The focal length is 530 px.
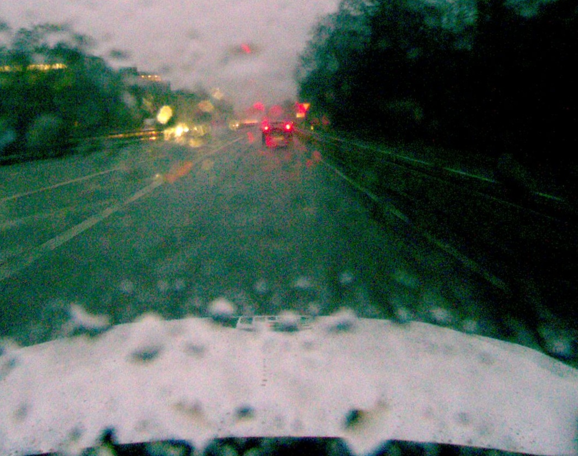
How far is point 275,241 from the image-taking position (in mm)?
6986

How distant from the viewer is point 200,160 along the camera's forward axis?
66.4 ft

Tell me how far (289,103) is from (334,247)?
1650 inches

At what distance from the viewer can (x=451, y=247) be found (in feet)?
21.6

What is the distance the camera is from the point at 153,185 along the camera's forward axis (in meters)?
13.1

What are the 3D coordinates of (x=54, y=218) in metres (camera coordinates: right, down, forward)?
(-4.00, -0.17, 9.01)

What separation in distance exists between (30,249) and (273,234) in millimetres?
3022

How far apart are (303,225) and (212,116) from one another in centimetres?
6564

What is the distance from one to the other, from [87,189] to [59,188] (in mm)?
1402

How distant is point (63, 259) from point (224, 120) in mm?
66854

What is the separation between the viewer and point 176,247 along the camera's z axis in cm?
688

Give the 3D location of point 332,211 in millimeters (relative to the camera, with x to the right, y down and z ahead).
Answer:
(716, -298, 8893)

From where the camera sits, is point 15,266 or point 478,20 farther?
point 478,20

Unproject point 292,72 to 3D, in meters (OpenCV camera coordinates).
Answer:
(0.35, -13.78, 46.29)

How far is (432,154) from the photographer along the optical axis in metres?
21.3

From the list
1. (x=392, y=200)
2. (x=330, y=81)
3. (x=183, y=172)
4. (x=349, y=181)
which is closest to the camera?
(x=392, y=200)

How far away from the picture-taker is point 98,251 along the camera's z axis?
6.57 m

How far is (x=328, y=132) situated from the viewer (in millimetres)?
47598

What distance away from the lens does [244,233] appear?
7314 mm

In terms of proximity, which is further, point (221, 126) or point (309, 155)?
point (221, 126)

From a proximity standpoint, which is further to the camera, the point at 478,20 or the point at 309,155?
the point at 309,155

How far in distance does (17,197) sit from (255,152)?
16472 millimetres

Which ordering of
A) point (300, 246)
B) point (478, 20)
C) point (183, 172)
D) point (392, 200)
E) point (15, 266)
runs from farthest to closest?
point (478, 20), point (183, 172), point (392, 200), point (300, 246), point (15, 266)
